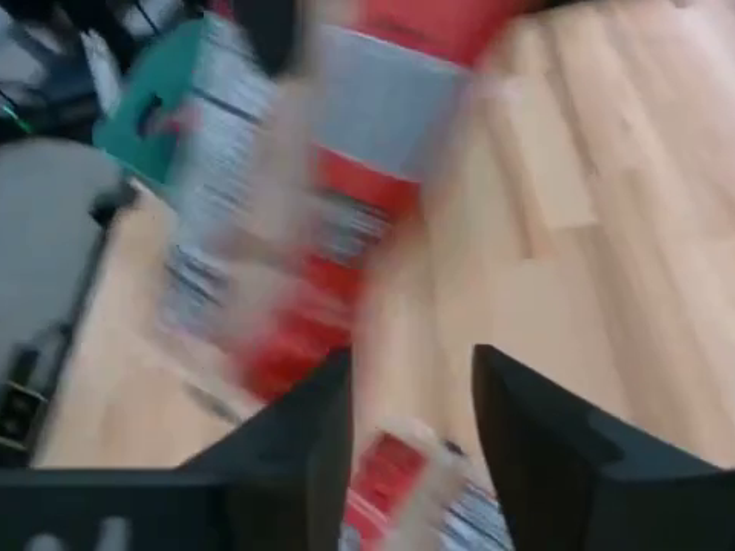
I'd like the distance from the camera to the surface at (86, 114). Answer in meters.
0.659 meters.
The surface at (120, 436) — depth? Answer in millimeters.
390 millimeters.
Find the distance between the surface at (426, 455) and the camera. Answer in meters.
0.321 meters.
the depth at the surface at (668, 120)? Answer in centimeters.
42.4 centimeters.
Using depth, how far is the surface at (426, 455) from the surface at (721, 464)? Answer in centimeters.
16.9 centimeters.
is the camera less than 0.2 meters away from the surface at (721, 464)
No.
